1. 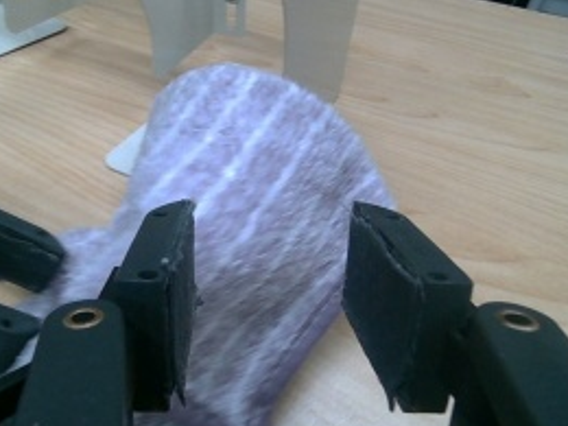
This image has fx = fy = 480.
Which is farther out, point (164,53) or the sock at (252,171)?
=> point (164,53)
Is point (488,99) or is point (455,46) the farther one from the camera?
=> point (455,46)
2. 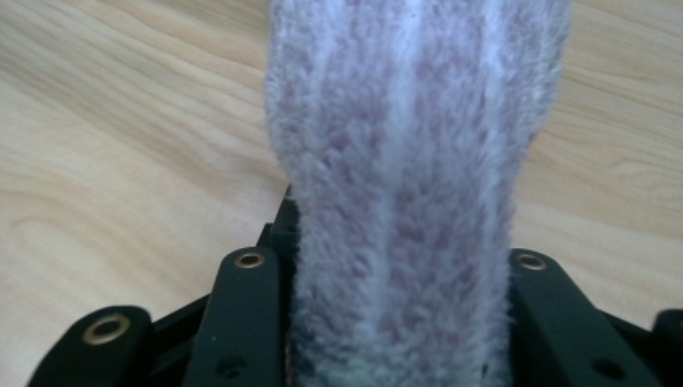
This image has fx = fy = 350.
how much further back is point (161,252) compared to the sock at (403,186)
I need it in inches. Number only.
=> 2.6
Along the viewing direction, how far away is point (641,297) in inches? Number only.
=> 5.2
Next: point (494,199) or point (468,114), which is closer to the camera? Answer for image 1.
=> point (494,199)
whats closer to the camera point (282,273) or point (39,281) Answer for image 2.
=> point (282,273)
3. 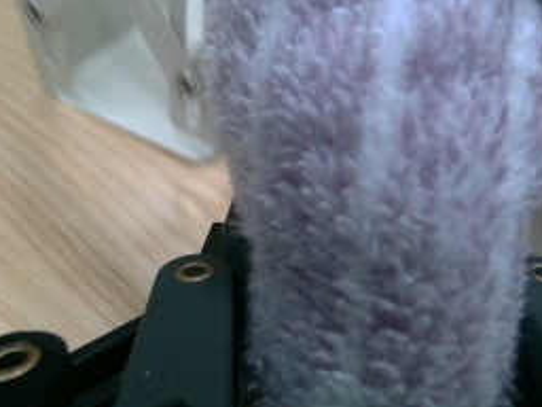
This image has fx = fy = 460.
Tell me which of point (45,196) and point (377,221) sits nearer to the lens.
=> point (377,221)
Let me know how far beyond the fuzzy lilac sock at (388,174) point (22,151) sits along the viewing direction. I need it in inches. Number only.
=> 5.7
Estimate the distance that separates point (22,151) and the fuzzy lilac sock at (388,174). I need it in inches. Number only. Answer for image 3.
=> 7.4
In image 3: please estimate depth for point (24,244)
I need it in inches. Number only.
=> 6.9
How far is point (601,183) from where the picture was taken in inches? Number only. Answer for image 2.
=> 6.2
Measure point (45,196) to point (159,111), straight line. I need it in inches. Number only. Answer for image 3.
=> 2.6
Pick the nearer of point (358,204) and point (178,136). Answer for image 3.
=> point (358,204)
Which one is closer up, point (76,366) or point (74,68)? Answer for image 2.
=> point (76,366)
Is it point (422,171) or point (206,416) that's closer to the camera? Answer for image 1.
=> point (206,416)
